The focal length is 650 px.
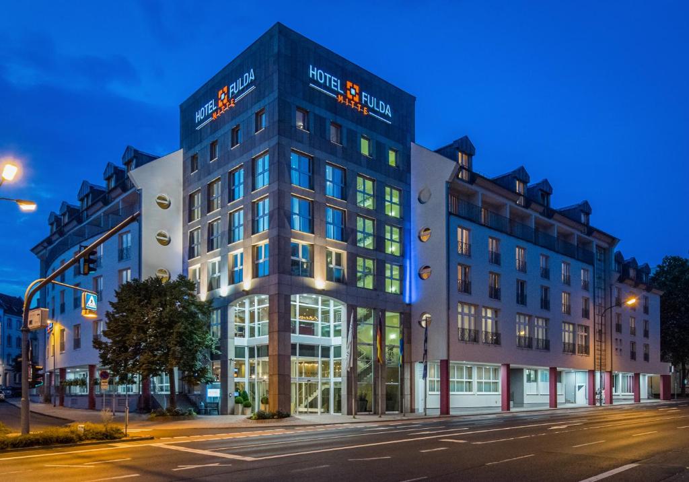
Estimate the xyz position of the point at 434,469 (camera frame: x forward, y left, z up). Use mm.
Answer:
(16141, -2244, -5706)

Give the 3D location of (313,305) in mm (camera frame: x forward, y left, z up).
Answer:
(43188, 2046, -4295)

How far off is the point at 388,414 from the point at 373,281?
941cm

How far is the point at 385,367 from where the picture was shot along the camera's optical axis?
4584 centimetres

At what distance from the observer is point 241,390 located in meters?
43.4

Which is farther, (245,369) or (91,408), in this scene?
(91,408)

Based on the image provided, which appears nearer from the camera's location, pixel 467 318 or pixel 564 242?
pixel 467 318

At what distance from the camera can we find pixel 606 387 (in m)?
67.7

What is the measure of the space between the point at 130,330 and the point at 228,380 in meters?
8.48

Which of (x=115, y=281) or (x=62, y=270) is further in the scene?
(x=115, y=281)

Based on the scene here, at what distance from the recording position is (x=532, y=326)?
5625cm

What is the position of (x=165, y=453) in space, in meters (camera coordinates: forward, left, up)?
(20.64, 5.73, -6.78)

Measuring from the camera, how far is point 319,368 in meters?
42.8

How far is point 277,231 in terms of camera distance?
4062 centimetres

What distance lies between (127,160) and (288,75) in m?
21.5

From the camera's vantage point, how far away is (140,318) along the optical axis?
122ft

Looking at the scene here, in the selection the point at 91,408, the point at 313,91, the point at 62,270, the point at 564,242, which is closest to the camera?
the point at 62,270

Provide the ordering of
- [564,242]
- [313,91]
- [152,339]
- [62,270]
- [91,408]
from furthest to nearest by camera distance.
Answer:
[564,242], [91,408], [313,91], [152,339], [62,270]

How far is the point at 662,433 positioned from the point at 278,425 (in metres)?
18.4

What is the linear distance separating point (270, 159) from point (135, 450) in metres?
23.6

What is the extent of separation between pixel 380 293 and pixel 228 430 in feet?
59.4

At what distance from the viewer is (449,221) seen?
47469 millimetres

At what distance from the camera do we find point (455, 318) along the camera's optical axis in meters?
46.9
